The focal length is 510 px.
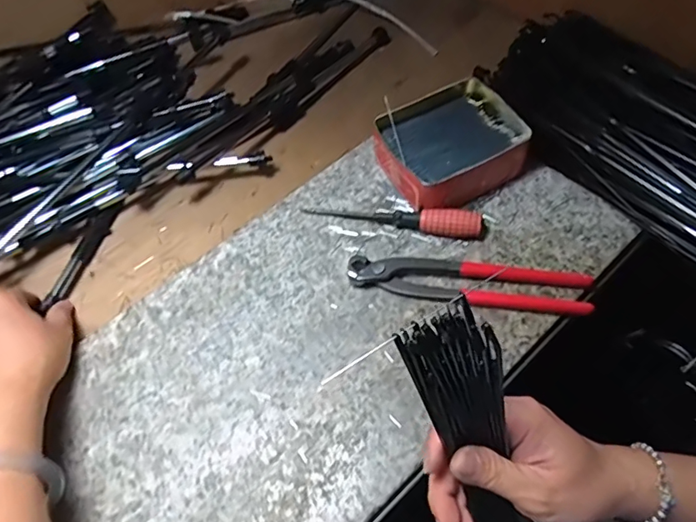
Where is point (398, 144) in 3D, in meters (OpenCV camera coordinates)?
(0.047, -0.107, 0.467)

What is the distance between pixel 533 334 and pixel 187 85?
1.618 feet

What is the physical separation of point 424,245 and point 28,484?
0.324 m

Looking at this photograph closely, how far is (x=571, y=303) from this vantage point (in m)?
0.396

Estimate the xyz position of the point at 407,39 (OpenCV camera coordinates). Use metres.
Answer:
(0.076, -0.280, 0.640)

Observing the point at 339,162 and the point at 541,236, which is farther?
the point at 339,162

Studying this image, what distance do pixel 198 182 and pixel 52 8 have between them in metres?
0.277

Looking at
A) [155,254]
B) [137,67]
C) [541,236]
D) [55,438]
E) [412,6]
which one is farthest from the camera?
[412,6]

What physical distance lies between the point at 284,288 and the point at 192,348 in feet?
0.285

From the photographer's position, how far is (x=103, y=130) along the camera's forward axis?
1.722 feet

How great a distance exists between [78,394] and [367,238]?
0.261 m

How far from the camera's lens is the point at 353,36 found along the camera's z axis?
0.642 metres

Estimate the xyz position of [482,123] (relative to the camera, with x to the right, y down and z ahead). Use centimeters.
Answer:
(13.2, -13.4, 49.1)

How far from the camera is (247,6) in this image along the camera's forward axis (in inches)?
27.15

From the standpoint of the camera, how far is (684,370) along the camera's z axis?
98.0cm

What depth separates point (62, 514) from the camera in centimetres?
36.1

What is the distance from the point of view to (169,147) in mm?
545

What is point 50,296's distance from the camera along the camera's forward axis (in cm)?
46.7

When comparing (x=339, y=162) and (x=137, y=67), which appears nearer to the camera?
(x=339, y=162)

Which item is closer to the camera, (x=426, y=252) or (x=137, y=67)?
(x=426, y=252)

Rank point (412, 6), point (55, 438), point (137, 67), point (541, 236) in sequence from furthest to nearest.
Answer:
1. point (412, 6)
2. point (137, 67)
3. point (541, 236)
4. point (55, 438)

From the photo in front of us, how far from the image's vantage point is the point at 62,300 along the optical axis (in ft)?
1.516

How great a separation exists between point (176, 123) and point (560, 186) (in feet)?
1.302
